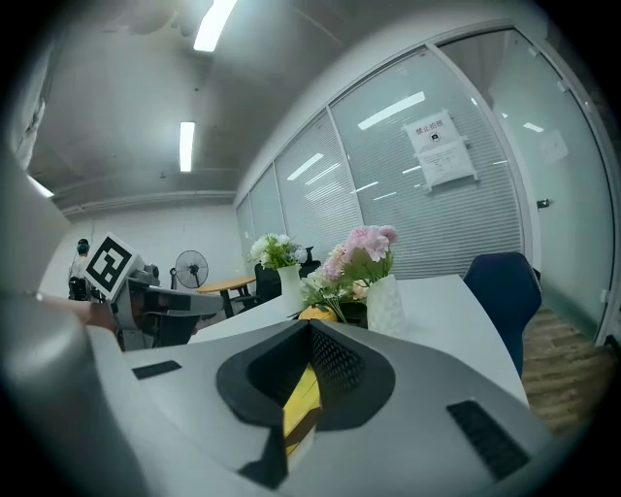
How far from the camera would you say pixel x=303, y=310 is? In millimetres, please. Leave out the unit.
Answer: 465
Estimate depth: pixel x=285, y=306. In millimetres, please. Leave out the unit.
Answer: 477
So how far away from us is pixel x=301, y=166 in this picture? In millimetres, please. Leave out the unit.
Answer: 1598
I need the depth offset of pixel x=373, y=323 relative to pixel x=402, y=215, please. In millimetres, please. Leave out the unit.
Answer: -684
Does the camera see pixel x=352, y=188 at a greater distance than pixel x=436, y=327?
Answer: yes
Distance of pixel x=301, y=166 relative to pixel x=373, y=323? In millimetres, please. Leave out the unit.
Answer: 1762
